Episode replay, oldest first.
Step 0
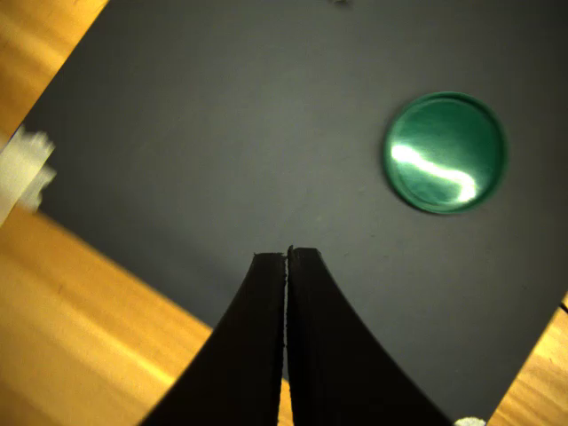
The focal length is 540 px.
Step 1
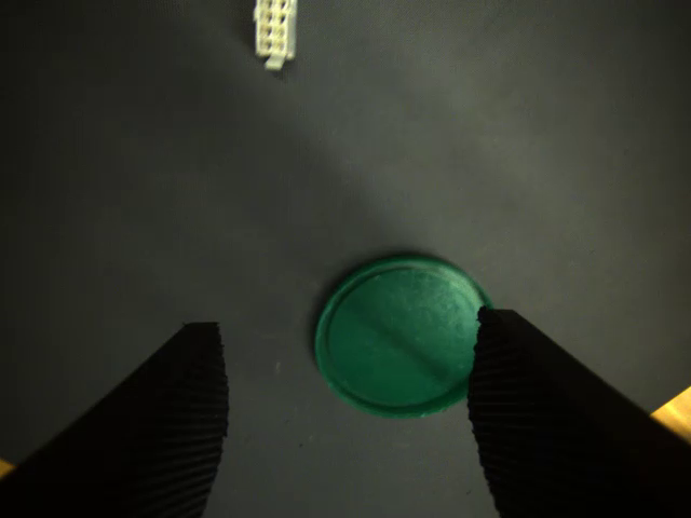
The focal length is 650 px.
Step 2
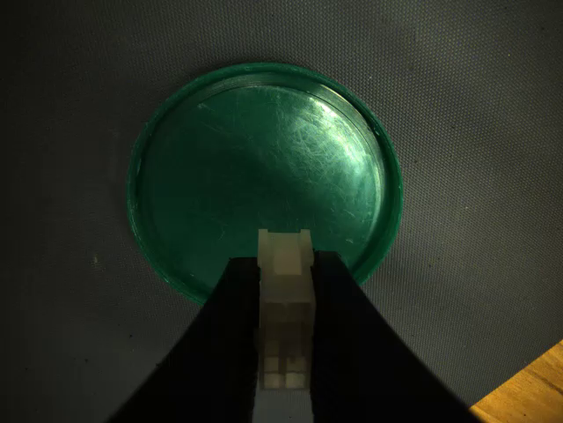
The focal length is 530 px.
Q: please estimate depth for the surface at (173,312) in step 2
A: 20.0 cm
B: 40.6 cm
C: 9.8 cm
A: A
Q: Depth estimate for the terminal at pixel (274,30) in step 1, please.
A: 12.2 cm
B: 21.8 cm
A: B
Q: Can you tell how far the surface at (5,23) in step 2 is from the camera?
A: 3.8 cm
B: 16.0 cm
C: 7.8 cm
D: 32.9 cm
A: B
